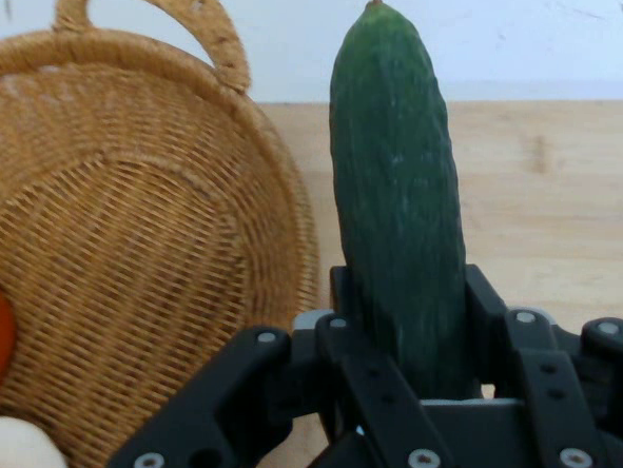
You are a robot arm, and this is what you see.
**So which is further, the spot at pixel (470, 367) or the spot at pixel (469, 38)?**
The spot at pixel (469, 38)

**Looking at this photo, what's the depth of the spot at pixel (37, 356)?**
About 0.352m

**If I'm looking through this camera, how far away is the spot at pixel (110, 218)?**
About 0.367m

